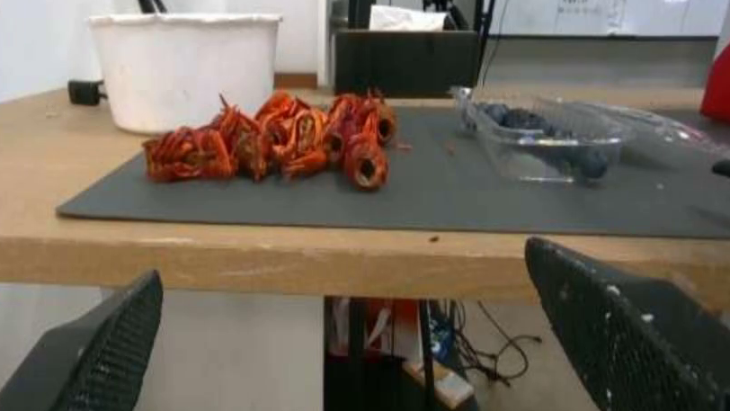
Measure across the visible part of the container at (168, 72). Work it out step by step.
True span ≈ 18.9 cm
Opposite edges: (103, 74), (273, 71)
Span in pixels = √((273 - 103)² + (74 - 71)²) = 170 px
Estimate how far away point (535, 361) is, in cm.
153.2
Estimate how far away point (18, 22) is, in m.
0.879
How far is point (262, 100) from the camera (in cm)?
51.1
